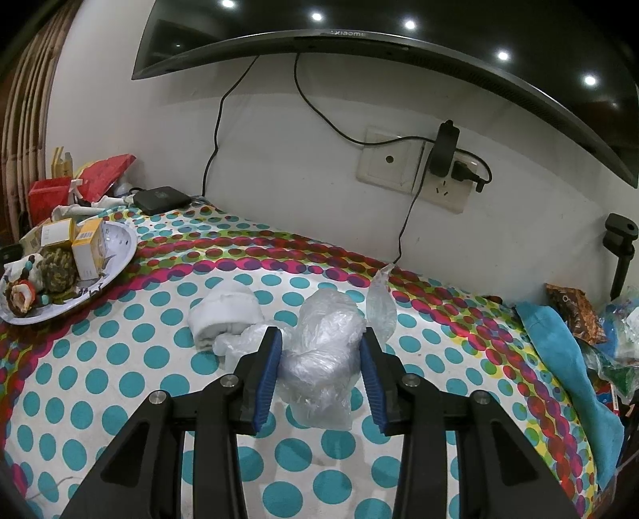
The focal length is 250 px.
| farthest of the point at column 213, row 75 and the white wad at column 223, row 311 | The point at column 213, row 75 |
| the plate at column 120, row 247 distance from the white wad at column 223, row 311 | 25.2 cm |
| range to the plate at column 120, row 247 | 27.7 cm |
| straight-line distance the point at column 496, row 259 to the point at column 248, row 339 | 38.0 cm |
| z offset the point at column 249, row 192 from the point at column 248, row 339 | 26.5 cm |
